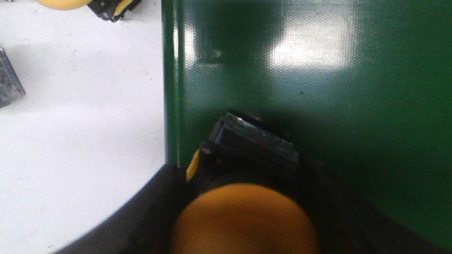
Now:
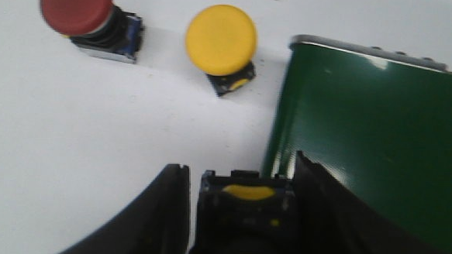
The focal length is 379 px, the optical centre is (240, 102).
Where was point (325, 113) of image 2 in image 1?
[214, 28]
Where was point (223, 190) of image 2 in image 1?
on the gripper
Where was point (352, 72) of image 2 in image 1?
out of view
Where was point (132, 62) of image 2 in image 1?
out of view
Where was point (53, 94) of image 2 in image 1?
out of view
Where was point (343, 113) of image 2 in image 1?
[236, 23]
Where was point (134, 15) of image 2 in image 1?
out of view
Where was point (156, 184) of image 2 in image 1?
on the gripper
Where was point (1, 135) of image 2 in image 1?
out of view
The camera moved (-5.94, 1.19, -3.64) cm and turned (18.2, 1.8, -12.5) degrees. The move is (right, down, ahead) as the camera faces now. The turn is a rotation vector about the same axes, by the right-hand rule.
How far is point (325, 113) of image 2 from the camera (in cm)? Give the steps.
In image 1: (214, 28)
Lens distortion: small
With the camera's turn undone = (214, 28) rotated by (-18.2, -1.8, 12.5) degrees = (206, 143)
Shift in x = 206 - 325 = -119 px
Pixels from centre = 206 - 240 = -34 px
Depth = (focal length * move right - pixels from centre * move ahead) / shift = (379 * (-5.94) - (-34) * (-3.64)) / (-119) = (-2251.26 - 123.76) / (-119) = -2375.02 / (-119) = 20.0 cm
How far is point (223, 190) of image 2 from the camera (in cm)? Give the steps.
In image 1: it moves with the camera, so can't triangulate
Estimated depth ≈ 10.5 cm
